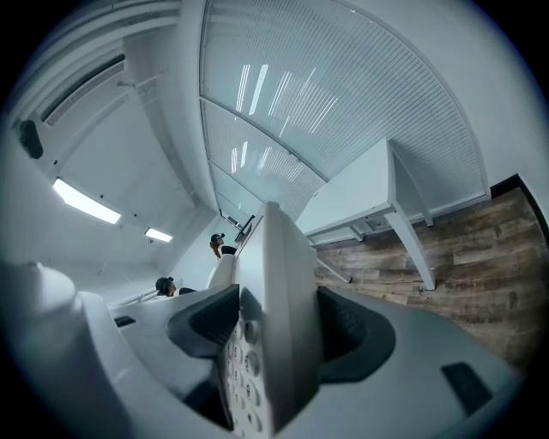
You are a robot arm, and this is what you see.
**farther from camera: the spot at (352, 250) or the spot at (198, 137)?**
spot at (198, 137)

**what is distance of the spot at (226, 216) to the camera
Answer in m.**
4.29

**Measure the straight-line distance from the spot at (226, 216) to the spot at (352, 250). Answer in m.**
3.95

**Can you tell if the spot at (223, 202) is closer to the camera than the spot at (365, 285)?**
Nope.

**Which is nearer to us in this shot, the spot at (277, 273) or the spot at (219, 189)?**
spot at (277, 273)

